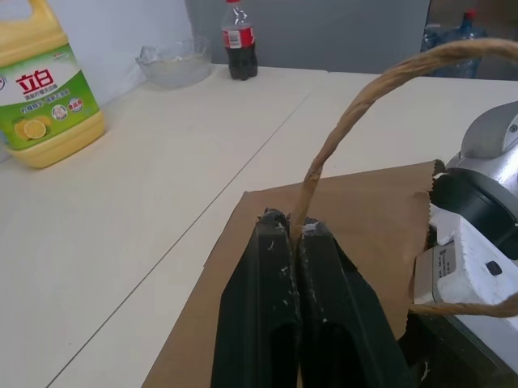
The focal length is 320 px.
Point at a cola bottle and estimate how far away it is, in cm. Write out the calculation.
Location: (236, 26)
Edge pixels: (224, 41), (254, 37)
Apparent size = √((254 − 224)² + (41 − 37)²) = 30 px
True size ≈ 5.7 cm
Distance from the camera = focal length × true size / apparent size = 320 × 5.7 / 30 = 60.8 cm
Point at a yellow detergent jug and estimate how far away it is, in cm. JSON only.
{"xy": [51, 116], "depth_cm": 45.5}
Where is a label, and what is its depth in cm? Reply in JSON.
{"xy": [45, 93], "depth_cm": 44.0}
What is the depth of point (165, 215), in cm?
36.2
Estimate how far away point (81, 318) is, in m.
0.275
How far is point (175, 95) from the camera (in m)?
0.635
